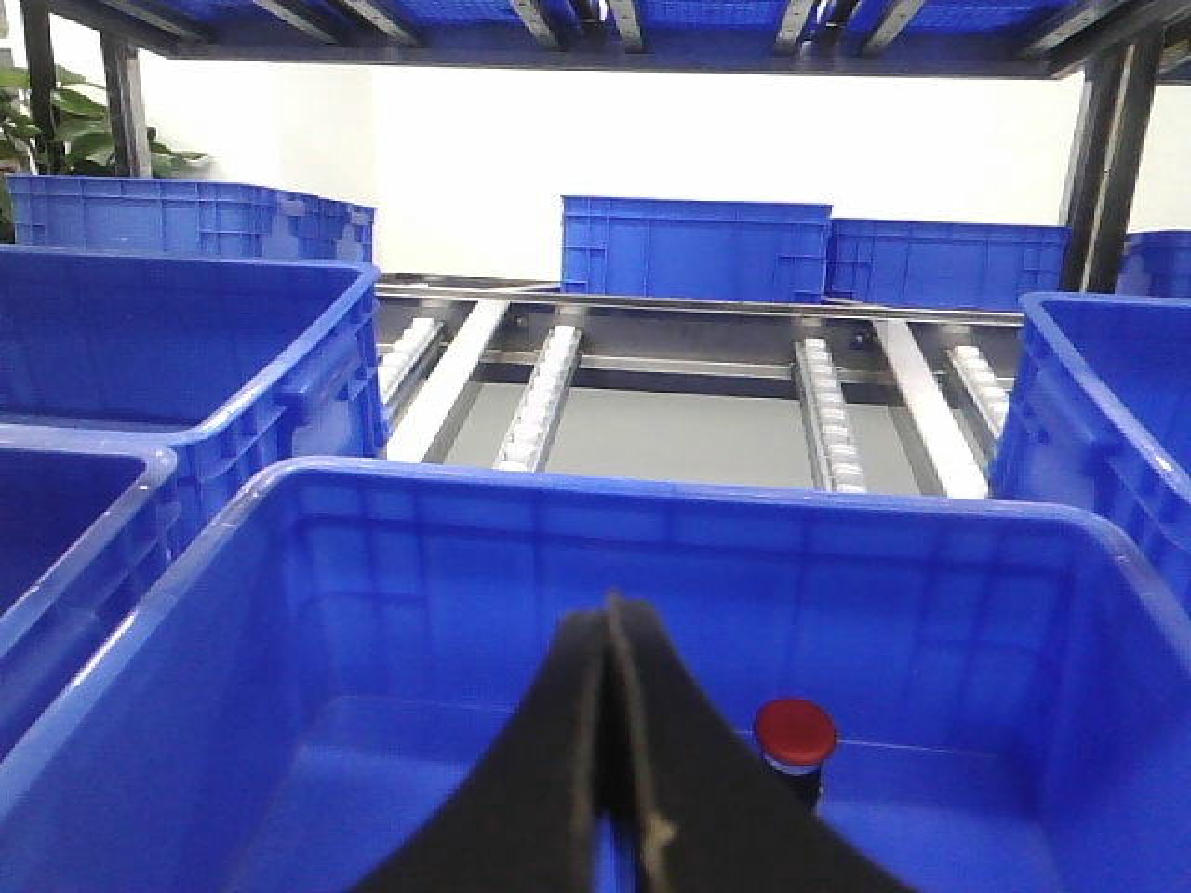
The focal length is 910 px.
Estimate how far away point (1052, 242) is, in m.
1.762
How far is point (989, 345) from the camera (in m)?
1.102
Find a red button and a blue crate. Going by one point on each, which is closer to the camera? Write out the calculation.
Red button: at (795, 730), depth ≈ 44.1 cm
Blue crate: at (626, 246), depth ≈ 149.7 cm
Compare the depths: 44.1 < 149.7
Closer to the camera: red button
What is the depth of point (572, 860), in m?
0.064
